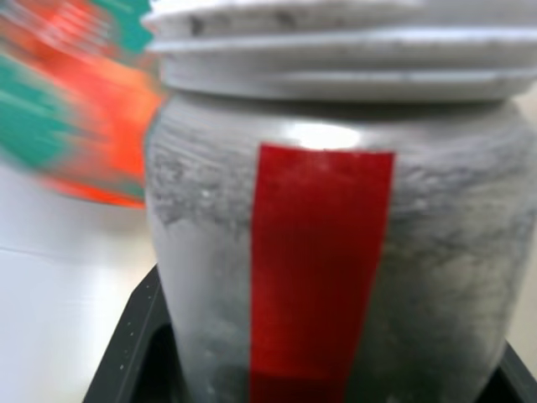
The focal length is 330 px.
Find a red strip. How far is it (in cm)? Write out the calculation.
Location: (321, 205)
Endpoints: (252, 272), (371, 282)
Size in the image = √((371 - 252)² + (282 - 272)²) = 119 px
Real size ≈ 2.4 cm
Distance from the camera = focal length · real size / size in the image = 330 · 2.4 / 119 = 6.7 cm
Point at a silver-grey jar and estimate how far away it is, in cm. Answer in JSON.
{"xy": [461, 218], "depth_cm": 8.9}
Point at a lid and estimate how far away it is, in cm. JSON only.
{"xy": [398, 50], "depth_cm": 9.9}
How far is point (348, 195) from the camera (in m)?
0.07
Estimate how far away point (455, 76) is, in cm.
10.8
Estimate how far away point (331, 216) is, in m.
0.07
